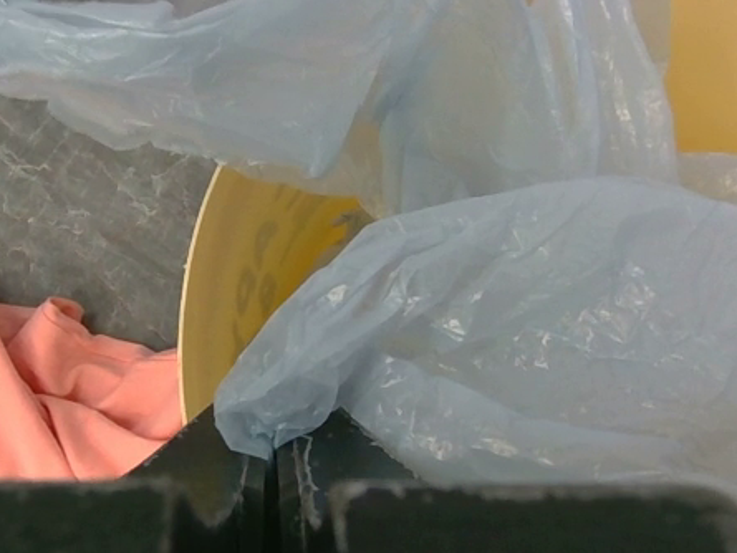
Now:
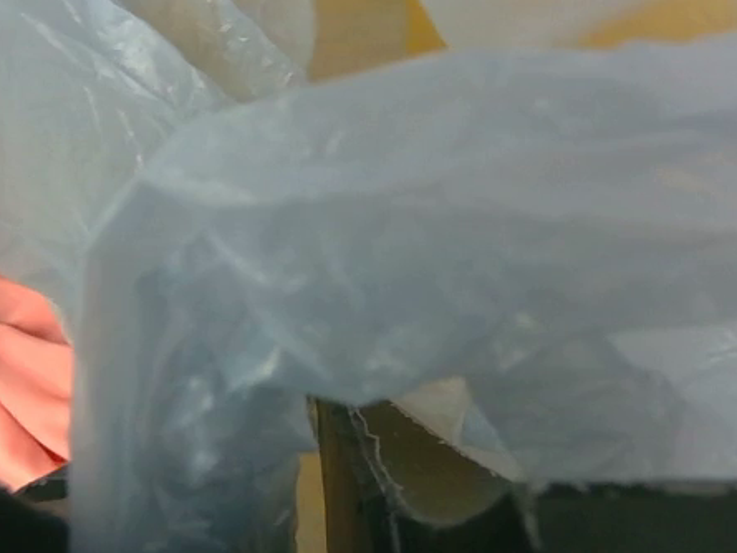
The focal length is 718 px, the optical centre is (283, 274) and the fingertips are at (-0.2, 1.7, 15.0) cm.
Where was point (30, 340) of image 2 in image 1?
[114, 427]
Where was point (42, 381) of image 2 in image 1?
[117, 466]
